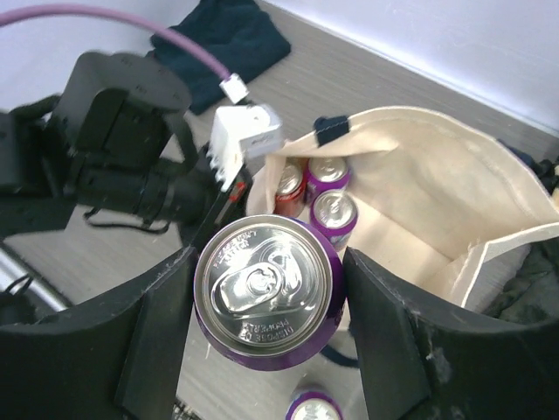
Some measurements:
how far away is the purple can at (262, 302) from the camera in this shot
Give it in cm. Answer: 13.0 cm
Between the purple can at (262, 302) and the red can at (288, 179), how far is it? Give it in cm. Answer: 33.4 cm
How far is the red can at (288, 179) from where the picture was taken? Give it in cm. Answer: 45.4 cm
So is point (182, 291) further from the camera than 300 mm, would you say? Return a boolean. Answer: false
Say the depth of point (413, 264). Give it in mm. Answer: 529 mm
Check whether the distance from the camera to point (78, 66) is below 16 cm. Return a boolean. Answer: false
